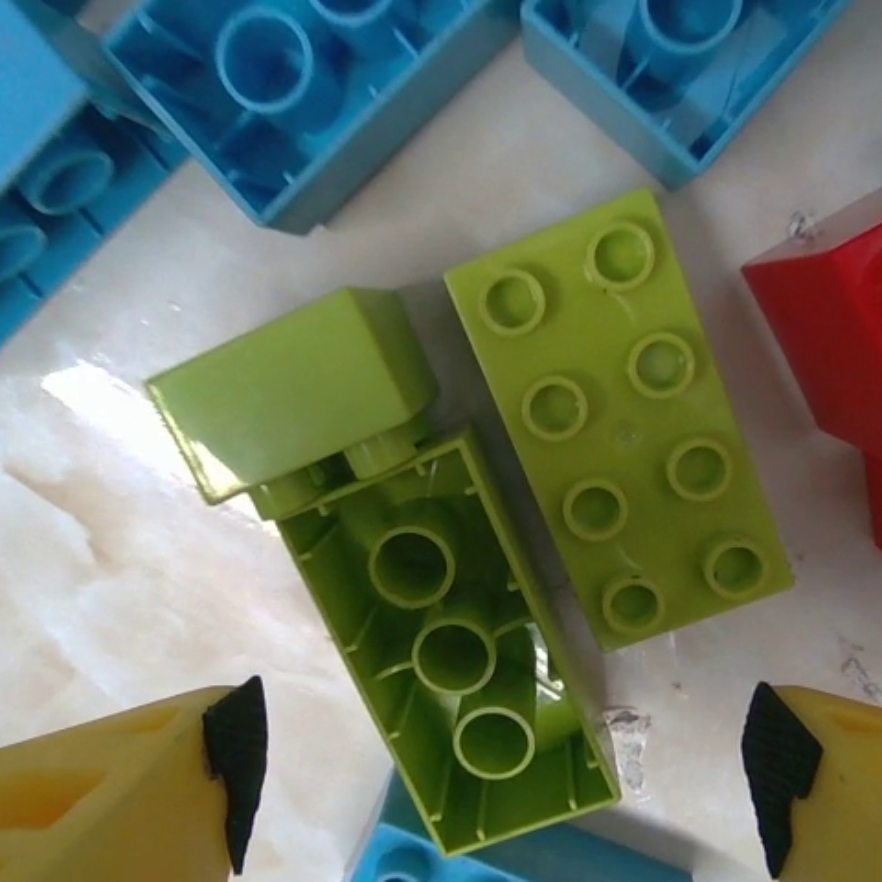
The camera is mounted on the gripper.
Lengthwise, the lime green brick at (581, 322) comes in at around 6.2 centimetres.
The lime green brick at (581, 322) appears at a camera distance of 10.3 centimetres.
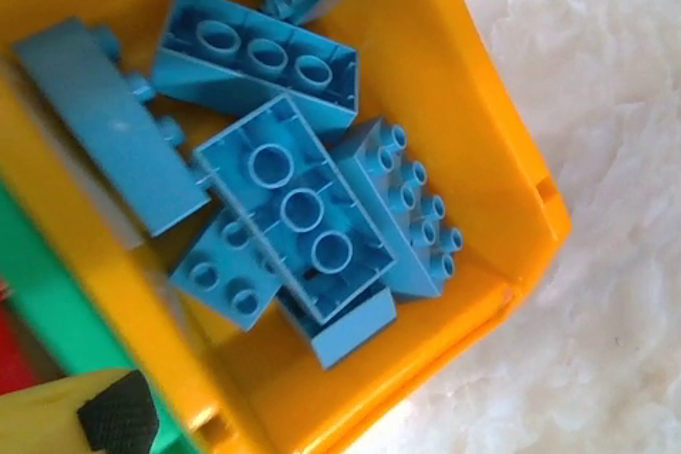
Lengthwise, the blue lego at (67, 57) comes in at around 6.3 centimetres.
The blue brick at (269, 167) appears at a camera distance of 16.9 centimetres.
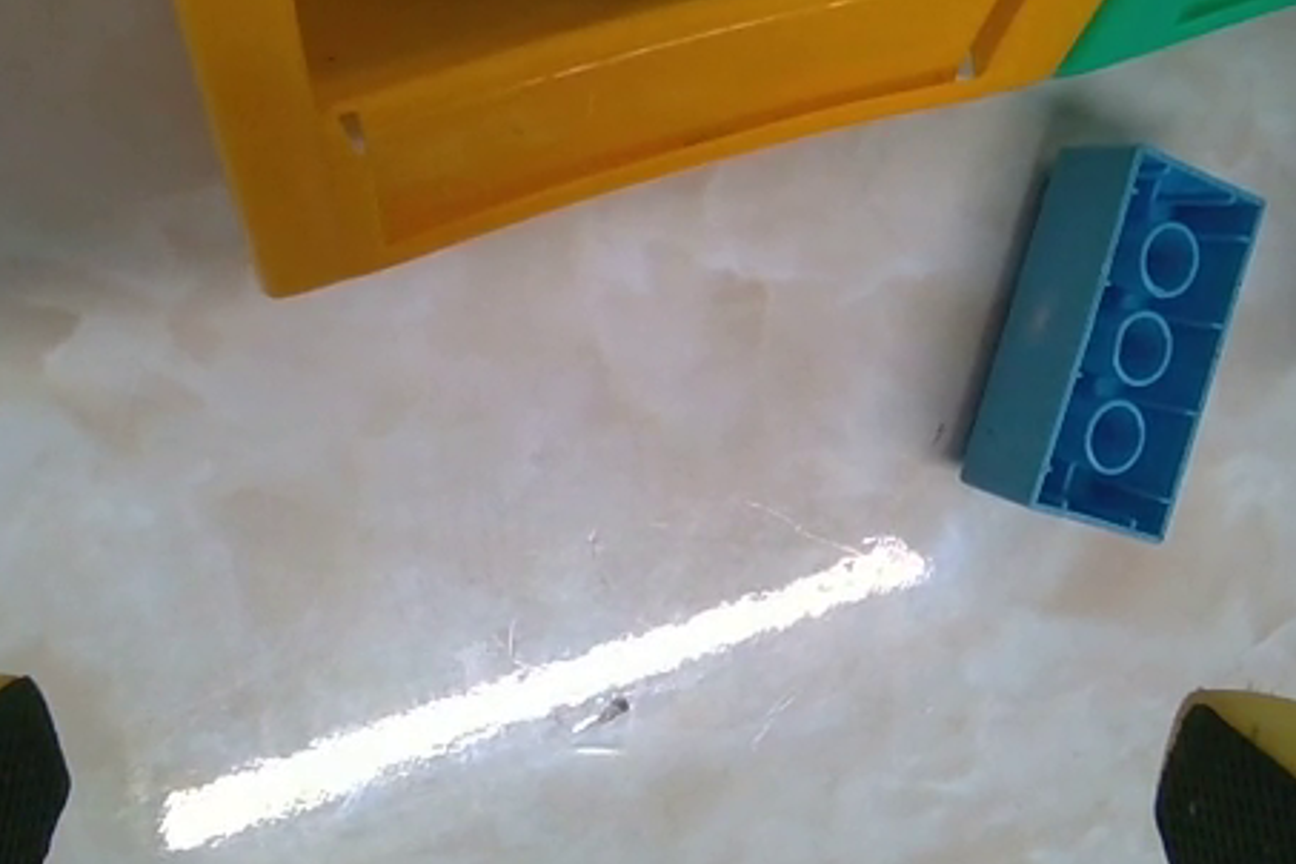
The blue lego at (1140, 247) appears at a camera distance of 19.1 centimetres.
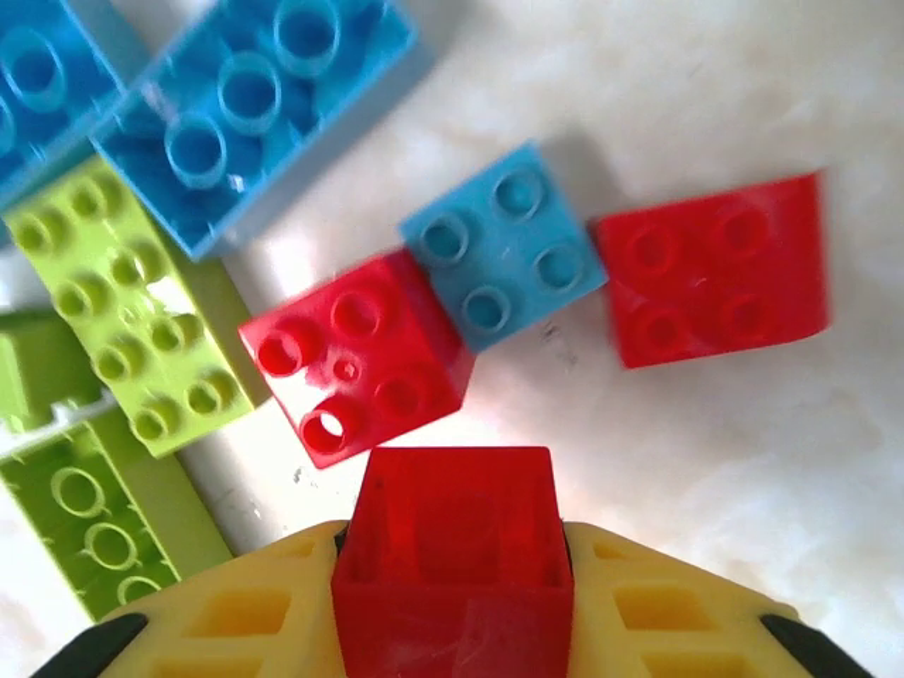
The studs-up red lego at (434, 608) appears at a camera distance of 7.1 centimetres.
